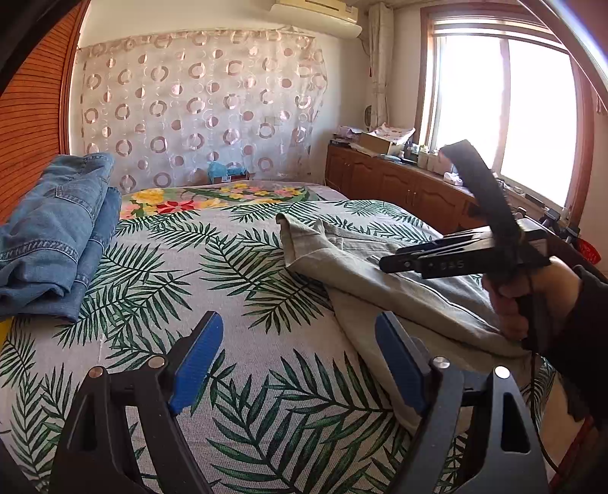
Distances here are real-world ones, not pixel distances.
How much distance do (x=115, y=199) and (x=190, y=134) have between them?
5.425ft

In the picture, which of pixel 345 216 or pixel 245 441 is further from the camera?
pixel 345 216

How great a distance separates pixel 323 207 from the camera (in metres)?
0.408

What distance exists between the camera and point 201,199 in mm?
1043

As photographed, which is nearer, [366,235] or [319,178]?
[366,235]

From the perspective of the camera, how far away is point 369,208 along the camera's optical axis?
43.7cm

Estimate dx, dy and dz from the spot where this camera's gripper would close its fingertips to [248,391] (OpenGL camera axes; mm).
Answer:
(-32, -52, -2)

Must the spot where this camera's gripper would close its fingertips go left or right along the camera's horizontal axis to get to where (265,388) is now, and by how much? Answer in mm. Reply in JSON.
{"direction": "left", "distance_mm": 21}

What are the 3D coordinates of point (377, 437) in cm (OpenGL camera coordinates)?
(5.0, -11.3, -10.9)

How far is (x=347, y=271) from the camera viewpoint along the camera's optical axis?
205 mm

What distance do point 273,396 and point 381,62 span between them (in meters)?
2.329

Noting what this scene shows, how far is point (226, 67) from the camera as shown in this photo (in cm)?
135.6

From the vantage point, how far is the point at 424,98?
137.0 cm

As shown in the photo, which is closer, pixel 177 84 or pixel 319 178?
pixel 177 84

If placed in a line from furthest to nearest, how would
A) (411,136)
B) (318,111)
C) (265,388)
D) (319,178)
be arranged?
(319,178) → (318,111) → (411,136) → (265,388)

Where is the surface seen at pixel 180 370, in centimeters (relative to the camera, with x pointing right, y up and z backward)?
(-4.1, -3.9, -6.7)

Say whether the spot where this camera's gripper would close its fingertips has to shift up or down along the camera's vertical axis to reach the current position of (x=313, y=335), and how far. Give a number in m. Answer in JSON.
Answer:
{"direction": "down", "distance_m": 0.028}

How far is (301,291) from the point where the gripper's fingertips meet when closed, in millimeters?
91

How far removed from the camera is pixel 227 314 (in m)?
0.187

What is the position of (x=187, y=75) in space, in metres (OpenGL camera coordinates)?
(-0.861, 1.403, -1.275)

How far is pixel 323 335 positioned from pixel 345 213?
263 mm

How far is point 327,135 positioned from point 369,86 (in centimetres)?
67.3

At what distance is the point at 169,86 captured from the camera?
1262mm

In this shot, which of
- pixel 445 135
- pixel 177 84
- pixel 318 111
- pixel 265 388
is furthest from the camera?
pixel 318 111

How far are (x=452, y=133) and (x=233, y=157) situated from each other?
5.936ft

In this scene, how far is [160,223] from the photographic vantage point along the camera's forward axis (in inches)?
12.20

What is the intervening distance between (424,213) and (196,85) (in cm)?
191.3
